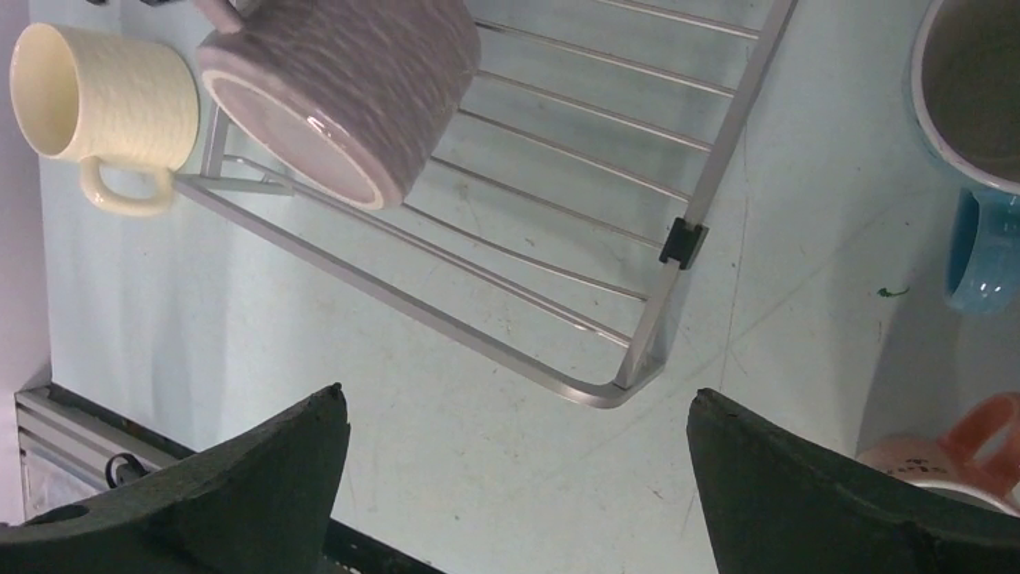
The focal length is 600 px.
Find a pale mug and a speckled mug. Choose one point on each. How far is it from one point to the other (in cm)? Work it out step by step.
Pale mug: at (102, 86), depth ~ 40.3 cm
Speckled mug: at (337, 76), depth ~ 22.3 cm
Offset across the image ~ 23.0 cm
Depth offset = 40.3 - 22.3 = 18.0 cm
Total distance = sqrt(offset across the image**2 + depth offset**2) = sqrt(23.0**2 + 18.0**2) = 29.2 cm
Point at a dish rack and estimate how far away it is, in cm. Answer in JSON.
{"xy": [645, 341], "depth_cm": 25.9}
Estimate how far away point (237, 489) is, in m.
0.09
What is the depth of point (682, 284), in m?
0.32
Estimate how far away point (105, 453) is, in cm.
60.9
